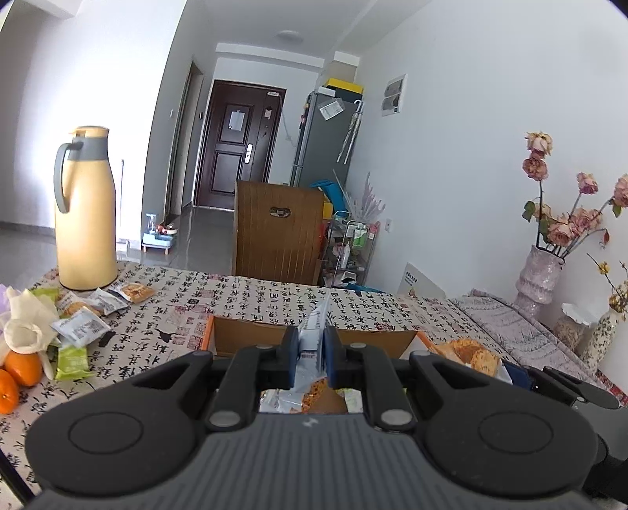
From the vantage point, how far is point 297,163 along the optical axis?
305.6 cm

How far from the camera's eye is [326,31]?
2.744 metres

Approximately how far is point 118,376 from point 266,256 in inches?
36.19

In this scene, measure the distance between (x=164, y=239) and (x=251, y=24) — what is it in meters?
2.865

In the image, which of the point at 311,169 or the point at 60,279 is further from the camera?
the point at 311,169

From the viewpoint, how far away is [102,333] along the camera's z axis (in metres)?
0.341

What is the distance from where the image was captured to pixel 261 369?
8.9 cm

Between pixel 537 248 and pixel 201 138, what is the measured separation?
15.345 feet

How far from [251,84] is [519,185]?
4336mm

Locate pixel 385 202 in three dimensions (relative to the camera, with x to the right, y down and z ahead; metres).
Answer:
(0.553, -0.441, 2.118)

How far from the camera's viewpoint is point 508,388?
6.1 cm

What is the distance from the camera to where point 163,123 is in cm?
241.1

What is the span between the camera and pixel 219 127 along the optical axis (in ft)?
13.804

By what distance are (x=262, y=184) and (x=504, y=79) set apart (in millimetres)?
1230

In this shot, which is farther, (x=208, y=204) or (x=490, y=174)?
(x=208, y=204)

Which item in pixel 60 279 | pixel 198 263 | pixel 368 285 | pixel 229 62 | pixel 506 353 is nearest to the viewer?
pixel 60 279

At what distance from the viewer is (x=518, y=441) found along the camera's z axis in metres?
0.042

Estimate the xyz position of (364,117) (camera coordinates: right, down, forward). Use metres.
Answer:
(0.547, -1.483, 2.749)

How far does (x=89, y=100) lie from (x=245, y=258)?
2466mm

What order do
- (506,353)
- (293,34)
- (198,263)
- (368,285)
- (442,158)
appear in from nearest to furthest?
(506,353), (442,158), (368,285), (198,263), (293,34)

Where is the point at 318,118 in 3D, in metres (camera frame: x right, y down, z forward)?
(0.069, -1.490, 2.817)

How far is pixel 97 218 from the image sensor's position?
1.430 feet

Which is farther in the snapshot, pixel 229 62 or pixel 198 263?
pixel 229 62
